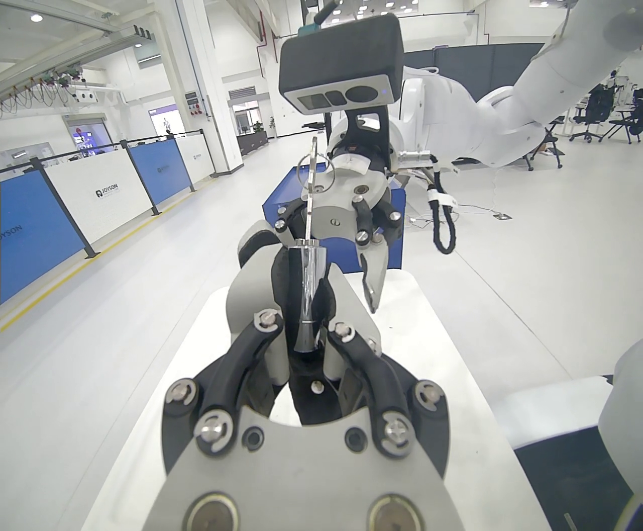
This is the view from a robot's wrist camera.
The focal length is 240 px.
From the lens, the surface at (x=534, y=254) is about 1663 millimetres away.
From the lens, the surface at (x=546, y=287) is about 1376 millimetres away.
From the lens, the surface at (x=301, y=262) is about 114 millimetres away.
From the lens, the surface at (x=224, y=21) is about 5207 millimetres away.
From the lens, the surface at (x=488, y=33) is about 4333 millimetres away.
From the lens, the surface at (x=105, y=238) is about 3116 millimetres away.
